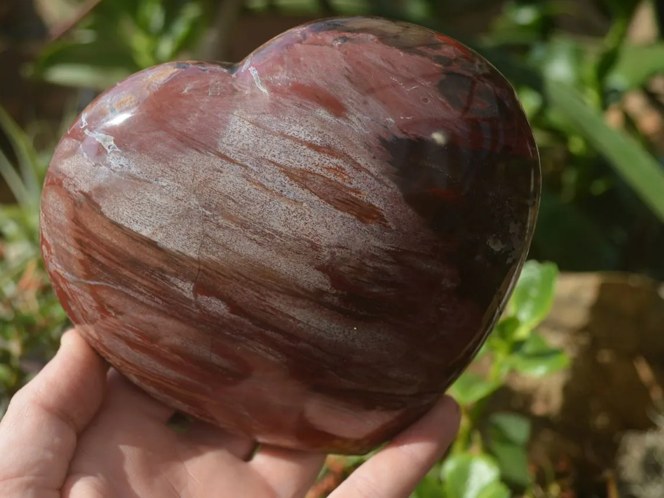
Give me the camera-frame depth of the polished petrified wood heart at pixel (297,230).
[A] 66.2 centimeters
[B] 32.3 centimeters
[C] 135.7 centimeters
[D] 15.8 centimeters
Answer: [B]
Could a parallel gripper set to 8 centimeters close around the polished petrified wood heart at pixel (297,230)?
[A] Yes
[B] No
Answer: [B]
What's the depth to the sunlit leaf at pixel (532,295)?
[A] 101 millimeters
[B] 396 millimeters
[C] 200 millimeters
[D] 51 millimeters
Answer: [B]
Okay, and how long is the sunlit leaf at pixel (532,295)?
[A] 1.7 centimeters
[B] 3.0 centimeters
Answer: [B]
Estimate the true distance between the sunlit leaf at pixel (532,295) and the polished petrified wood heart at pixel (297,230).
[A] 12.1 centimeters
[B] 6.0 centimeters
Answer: [A]
